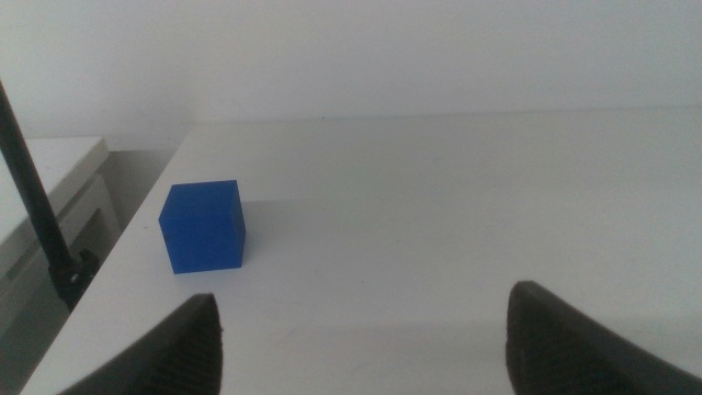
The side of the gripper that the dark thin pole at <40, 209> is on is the left.
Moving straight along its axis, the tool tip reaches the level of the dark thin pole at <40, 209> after 0.32 metres.
